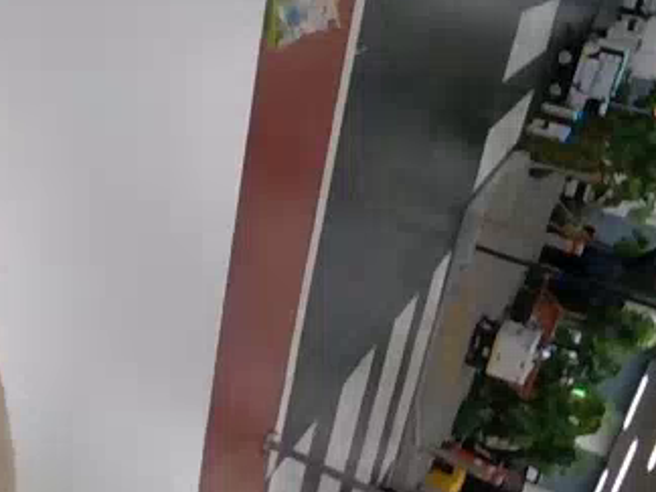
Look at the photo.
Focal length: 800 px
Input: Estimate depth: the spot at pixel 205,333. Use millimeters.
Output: 610
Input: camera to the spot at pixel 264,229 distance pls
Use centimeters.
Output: 292.8
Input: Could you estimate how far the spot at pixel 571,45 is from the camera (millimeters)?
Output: 9775
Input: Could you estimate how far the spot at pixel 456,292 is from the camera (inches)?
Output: 294.7
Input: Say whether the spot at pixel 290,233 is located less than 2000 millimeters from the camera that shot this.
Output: nope
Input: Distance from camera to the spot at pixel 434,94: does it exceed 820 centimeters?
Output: nope
